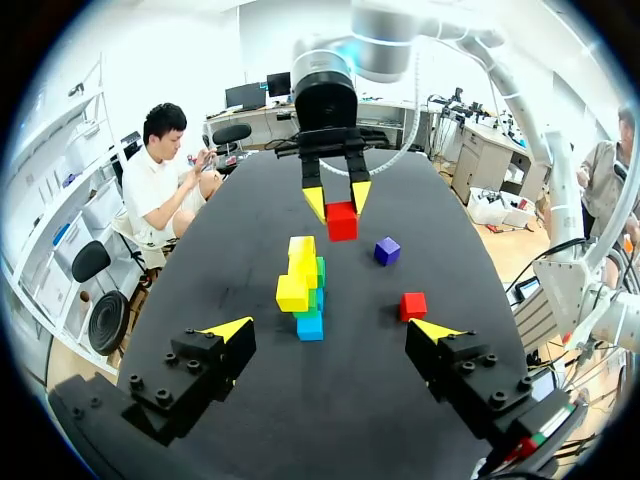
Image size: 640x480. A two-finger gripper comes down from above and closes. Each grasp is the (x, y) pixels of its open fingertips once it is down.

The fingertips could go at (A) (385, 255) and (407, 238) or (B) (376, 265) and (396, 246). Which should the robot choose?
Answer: B

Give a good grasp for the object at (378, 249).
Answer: [[366, 244], [408, 262]]

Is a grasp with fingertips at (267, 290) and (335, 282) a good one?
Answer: Yes

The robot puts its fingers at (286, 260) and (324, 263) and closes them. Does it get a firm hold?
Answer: Yes

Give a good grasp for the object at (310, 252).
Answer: [[276, 287], [326, 283]]

